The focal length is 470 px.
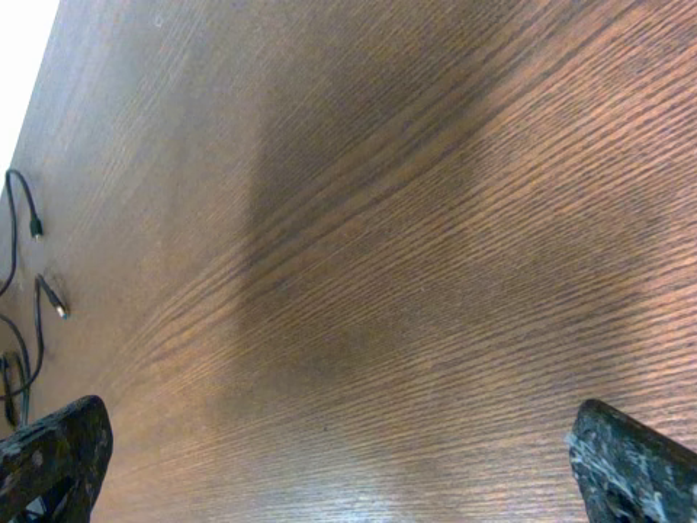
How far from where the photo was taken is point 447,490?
0.610 ft

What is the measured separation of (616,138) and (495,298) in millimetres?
63

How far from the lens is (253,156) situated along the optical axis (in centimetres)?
26.4

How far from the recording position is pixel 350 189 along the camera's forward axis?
0.702ft

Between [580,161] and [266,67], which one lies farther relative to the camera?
[266,67]

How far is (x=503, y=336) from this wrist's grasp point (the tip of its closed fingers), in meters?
0.092

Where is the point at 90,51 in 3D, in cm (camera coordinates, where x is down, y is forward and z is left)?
(-19.7, 43.6, 24.2)

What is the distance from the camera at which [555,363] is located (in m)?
0.155

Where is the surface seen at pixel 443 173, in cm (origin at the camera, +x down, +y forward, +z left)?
(-3.3, 18.0, -3.6)

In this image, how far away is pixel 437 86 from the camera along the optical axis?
0.592ft

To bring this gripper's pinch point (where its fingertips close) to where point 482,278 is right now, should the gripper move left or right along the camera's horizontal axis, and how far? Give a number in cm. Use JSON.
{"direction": "right", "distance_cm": 5.0}

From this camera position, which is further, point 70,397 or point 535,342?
point 70,397

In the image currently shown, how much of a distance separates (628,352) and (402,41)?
0.140m

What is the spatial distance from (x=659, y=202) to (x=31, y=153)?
0.695 metres

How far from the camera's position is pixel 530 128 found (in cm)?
15.7

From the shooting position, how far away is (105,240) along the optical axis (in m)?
0.430

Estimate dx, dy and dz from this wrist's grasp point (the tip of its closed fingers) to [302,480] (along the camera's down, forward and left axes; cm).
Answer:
(8.1, 15.4, 2.3)

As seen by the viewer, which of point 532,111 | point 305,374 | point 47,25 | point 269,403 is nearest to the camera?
point 532,111

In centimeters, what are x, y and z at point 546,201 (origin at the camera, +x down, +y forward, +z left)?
(-2.0, 15.4, -6.5)

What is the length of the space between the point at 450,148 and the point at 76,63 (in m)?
0.450

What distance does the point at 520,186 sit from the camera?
16.0 centimetres

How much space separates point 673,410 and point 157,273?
0.328m

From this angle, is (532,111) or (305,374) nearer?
(532,111)

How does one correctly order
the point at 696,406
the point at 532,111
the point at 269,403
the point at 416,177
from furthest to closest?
the point at 269,403 → the point at 416,177 → the point at 532,111 → the point at 696,406

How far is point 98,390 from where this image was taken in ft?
1.530

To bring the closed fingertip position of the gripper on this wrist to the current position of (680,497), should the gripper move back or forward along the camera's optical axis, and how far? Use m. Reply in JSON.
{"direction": "back", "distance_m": 0.027}
